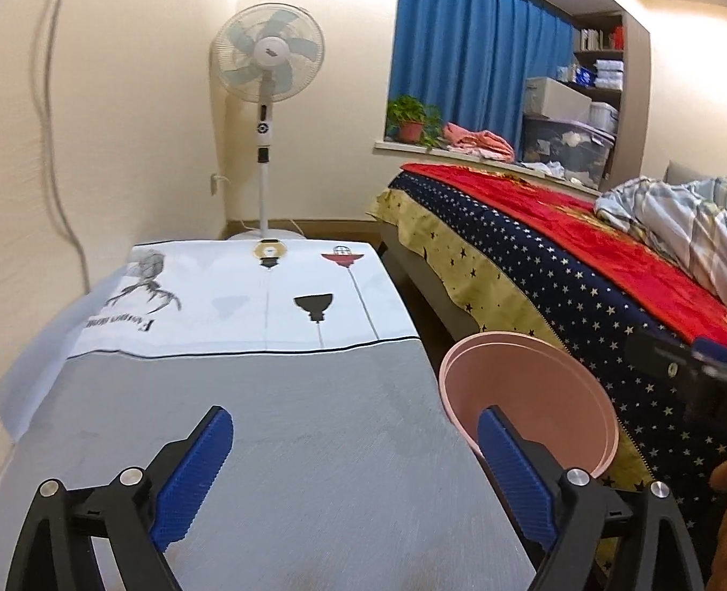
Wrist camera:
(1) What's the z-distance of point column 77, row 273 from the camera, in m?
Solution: approximately 0.344 metres
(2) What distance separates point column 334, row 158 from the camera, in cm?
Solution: approximately 153.7 centimetres
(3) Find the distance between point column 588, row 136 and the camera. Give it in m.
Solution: approximately 1.727 metres
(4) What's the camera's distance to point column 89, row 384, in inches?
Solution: approximately 10.5 inches
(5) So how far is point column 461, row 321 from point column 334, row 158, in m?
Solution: approximately 1.152 metres
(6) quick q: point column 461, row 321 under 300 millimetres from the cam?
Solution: no
